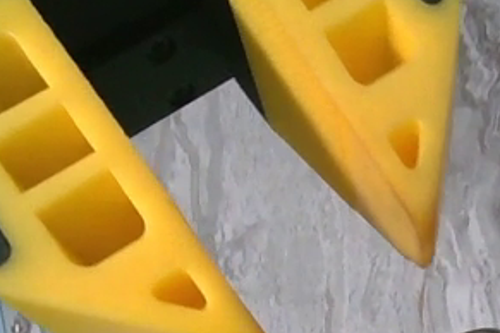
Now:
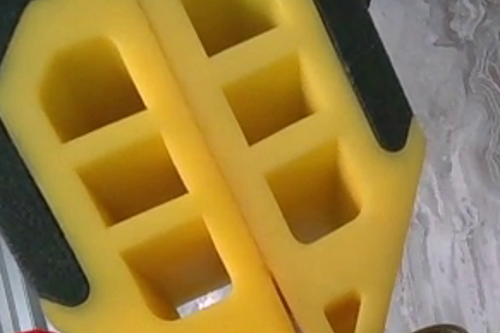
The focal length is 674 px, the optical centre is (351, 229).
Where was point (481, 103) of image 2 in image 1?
[496, 160]
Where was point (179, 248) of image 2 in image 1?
moved
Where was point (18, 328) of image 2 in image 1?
out of view
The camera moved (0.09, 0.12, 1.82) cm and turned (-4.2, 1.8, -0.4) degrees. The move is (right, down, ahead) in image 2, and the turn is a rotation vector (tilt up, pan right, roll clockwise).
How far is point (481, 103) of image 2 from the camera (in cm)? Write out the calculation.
In image 1: (496, 160)
Lens distortion: small
Corrected for the turn = (496, 160) rotated by (4.2, -1.8, 0.4) degrees = (476, 111)
Parallax in y = 111 - 103 = 8 px, too small to triangulate
Estimated depth ≈ 38.5 cm
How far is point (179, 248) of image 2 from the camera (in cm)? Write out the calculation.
In image 1: it moved, so can't triangulate
Estimated depth ≈ 8.5 cm
